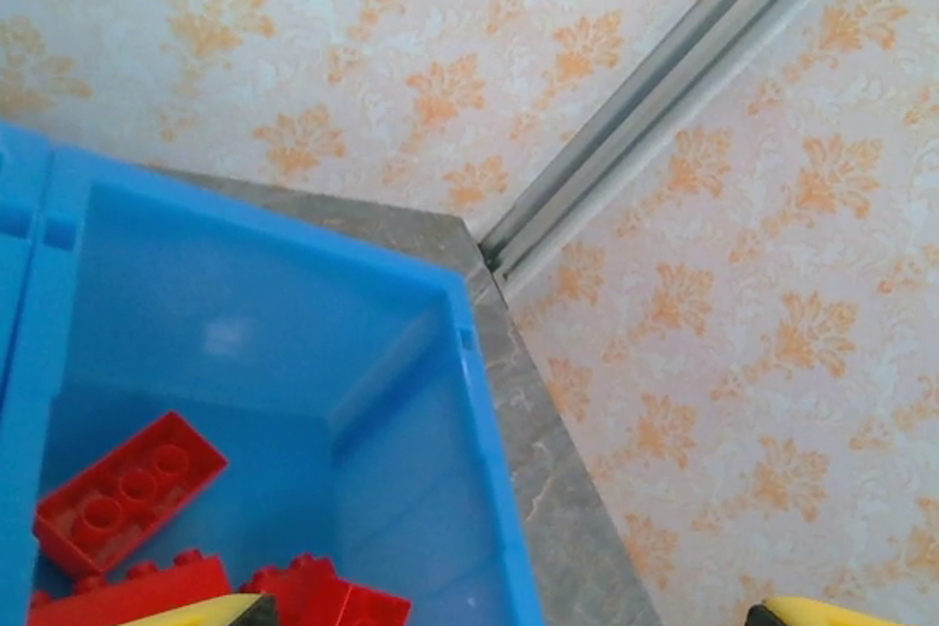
To centre the blue bin near <317, 351> in view, should the wrist camera pan right or left?
left
Would a gripper nudging the blue bin near <317, 351> straight to the image's closest side edge push it left or right?
left
Which side of the long red lego near <120, 501> do I nudge, left or right, so it ends up farther from the middle of the image?
right
